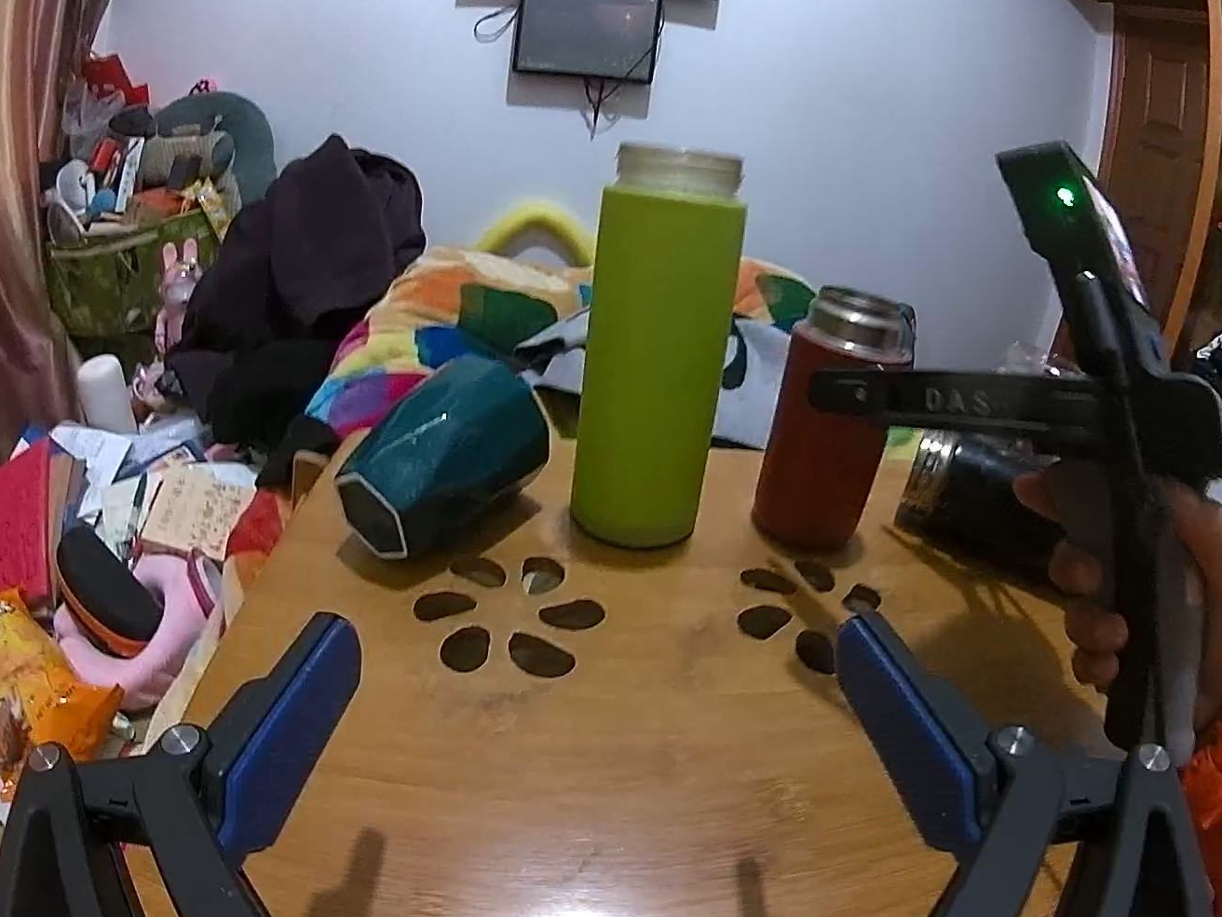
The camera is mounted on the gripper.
Query: Using the camera axes x right, y down, z forward, what are the x, y, z coordinates of the tall green bottle in cm?
Result: (2.8, -9.1, 20.1)
Query: Using a camera-centered coordinate system with x right, y down, z forward, where is the red steel cup, in cm?
Result: (10.5, 0.7, 26.0)
